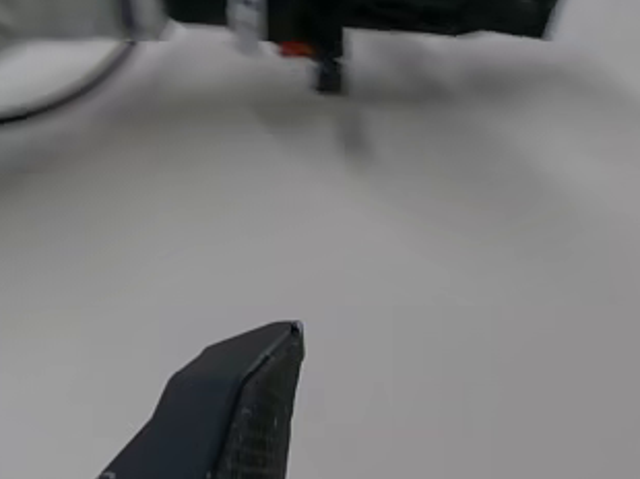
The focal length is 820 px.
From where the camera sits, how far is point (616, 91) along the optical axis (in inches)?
13.35

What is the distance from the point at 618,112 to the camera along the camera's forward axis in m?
0.328

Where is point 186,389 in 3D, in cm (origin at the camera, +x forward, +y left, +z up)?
(7.9, 1.2, -1.4)

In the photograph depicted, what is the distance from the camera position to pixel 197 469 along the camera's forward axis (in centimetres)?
6.8

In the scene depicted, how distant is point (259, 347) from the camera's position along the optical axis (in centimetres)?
8.8

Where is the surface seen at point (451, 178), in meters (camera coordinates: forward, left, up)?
(0.300, -0.049, 0.022)

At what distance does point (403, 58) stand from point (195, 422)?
30.1 centimetres

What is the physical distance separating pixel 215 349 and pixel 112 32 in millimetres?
239

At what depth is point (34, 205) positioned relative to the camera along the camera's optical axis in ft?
0.981

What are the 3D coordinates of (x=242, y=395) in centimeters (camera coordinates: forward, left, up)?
(7.7, 0.7, -1.5)

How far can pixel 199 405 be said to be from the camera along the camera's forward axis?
7.5 cm

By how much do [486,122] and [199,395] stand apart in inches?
10.45

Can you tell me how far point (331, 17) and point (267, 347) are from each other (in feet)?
0.750

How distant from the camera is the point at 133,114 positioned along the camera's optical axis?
332 mm

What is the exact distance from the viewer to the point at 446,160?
307mm

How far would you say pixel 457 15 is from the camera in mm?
305
